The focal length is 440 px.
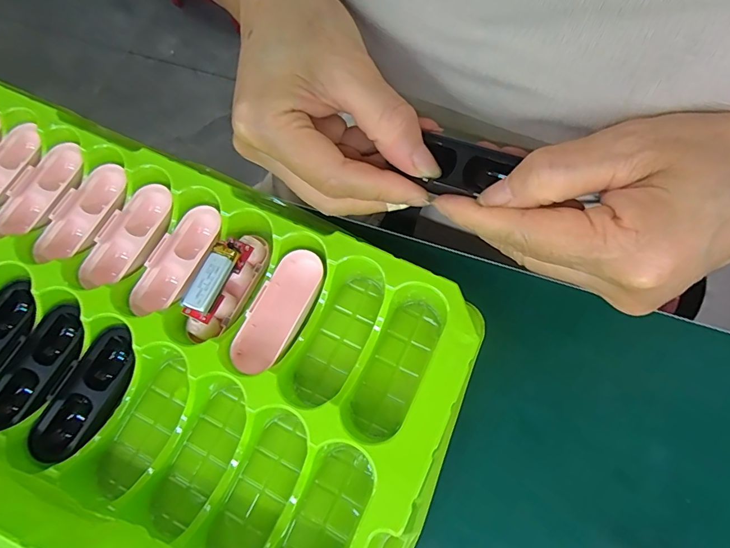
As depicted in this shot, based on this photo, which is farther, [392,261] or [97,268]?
[97,268]

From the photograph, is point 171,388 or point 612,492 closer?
point 612,492

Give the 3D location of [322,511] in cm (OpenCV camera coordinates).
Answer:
(-1.9, 10.5, 19.5)

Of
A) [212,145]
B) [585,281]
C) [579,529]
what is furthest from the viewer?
[212,145]

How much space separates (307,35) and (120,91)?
136.4cm

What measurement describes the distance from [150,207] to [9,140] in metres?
0.100

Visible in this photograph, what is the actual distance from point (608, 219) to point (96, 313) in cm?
22.0

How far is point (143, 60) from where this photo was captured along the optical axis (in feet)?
4.399

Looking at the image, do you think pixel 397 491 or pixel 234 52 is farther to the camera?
pixel 234 52

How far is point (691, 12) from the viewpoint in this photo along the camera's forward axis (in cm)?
14.1

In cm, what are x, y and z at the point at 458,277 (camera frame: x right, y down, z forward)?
(5.0, 0.2, 23.6)

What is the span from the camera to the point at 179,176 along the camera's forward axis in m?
0.232

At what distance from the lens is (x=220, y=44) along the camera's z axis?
135.7 cm

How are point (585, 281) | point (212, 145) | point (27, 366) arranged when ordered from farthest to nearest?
point (212, 145) → point (27, 366) → point (585, 281)

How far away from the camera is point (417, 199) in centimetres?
19.4

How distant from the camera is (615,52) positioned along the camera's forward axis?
157 mm

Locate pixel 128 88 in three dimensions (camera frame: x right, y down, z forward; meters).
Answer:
(-0.687, -0.538, 1.282)

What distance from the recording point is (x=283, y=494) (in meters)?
0.197

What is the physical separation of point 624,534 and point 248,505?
0.160m

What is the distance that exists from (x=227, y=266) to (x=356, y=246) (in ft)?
0.206

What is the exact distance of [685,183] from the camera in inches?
5.43

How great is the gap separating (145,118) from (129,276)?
3.914 ft

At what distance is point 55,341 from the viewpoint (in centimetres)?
22.0
